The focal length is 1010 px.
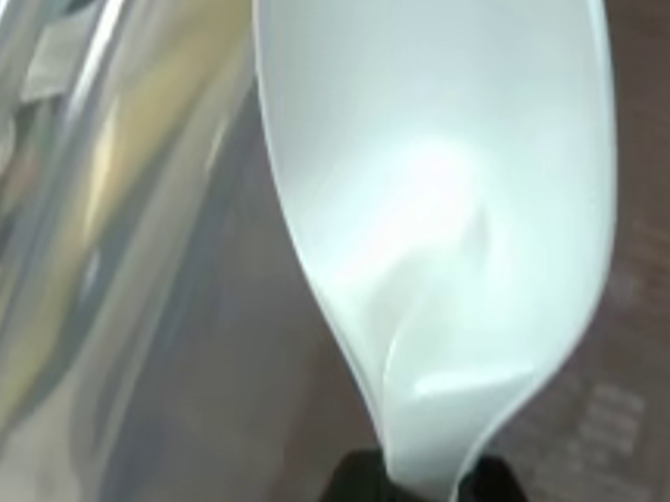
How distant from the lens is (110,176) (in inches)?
9.31

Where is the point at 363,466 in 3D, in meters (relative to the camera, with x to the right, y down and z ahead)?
(0.003, 0.018, 0.090)

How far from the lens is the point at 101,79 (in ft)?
0.772

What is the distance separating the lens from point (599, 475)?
20.5 cm

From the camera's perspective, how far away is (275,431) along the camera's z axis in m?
0.227

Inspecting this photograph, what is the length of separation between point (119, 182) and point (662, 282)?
0.401 feet

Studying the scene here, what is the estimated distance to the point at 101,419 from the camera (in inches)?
9.42

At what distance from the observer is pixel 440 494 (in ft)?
0.307

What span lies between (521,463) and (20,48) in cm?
14.6

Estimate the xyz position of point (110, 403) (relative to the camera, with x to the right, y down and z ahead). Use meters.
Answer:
(-0.050, 0.034, 0.239)

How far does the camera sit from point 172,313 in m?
0.236

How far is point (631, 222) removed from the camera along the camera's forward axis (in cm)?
20.4

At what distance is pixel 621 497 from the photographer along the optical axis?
203mm

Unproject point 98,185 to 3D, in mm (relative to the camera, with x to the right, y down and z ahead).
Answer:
(-53, -16, 237)
